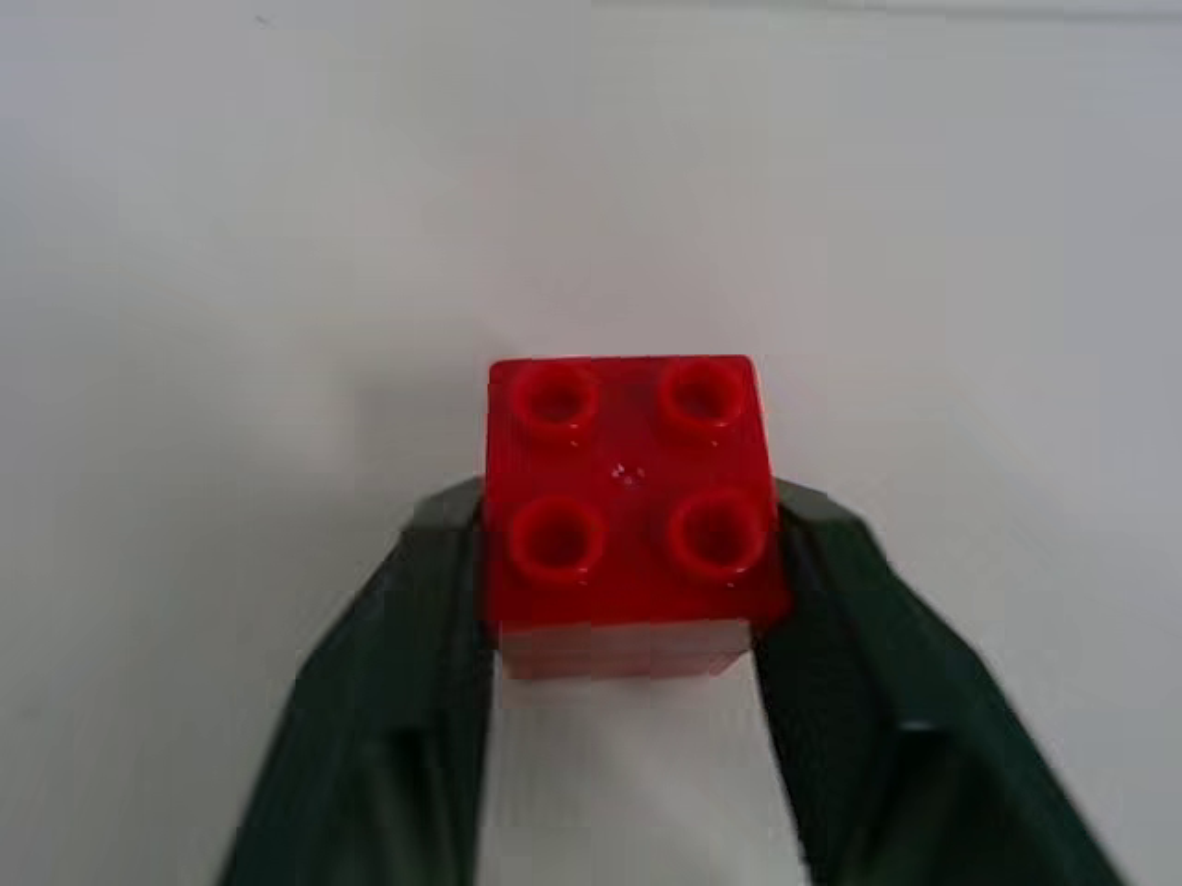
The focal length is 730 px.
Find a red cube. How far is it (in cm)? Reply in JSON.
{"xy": [634, 562], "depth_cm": 7.7}
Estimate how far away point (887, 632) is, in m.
0.064
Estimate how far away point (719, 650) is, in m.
0.090
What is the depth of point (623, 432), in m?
0.083
